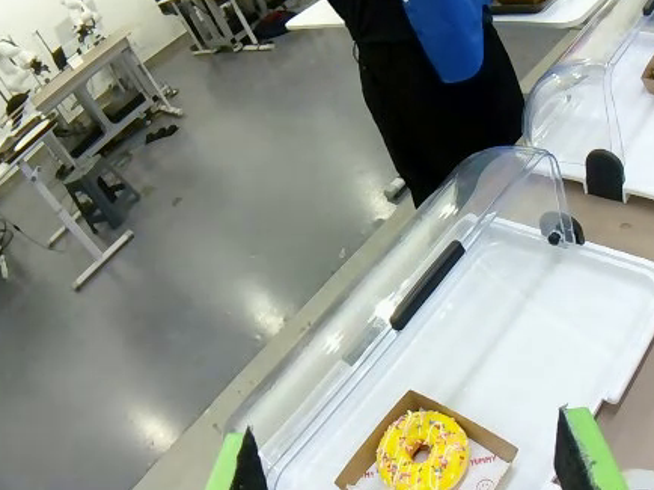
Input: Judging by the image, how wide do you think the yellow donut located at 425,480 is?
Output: 3.6 in.
